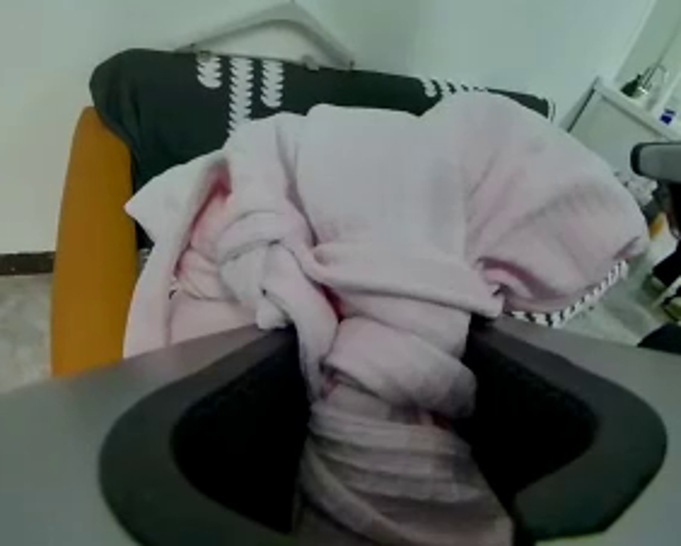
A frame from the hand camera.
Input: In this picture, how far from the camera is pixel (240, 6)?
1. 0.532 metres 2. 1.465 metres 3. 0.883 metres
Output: 1
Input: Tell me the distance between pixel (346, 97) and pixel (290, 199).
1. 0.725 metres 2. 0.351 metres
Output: 1
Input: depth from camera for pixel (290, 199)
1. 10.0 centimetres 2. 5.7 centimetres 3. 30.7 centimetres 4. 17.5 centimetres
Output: 1
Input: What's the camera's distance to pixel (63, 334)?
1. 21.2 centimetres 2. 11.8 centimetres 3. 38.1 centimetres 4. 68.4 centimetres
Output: 3
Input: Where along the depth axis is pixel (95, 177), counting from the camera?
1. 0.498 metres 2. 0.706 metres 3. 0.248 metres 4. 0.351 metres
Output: 1
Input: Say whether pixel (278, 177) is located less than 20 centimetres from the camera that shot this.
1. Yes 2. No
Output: 1
